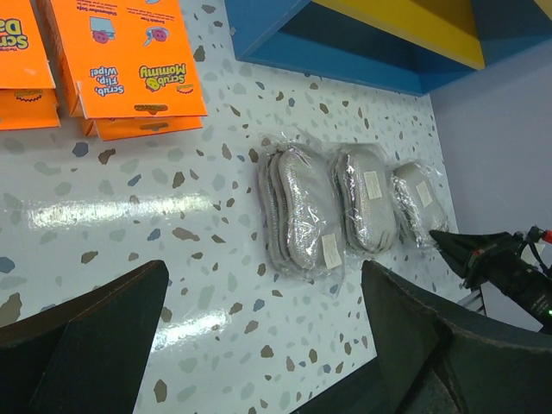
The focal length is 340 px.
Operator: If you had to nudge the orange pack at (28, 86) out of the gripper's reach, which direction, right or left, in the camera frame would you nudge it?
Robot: Left.
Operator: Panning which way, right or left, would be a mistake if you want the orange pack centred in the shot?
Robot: Right.
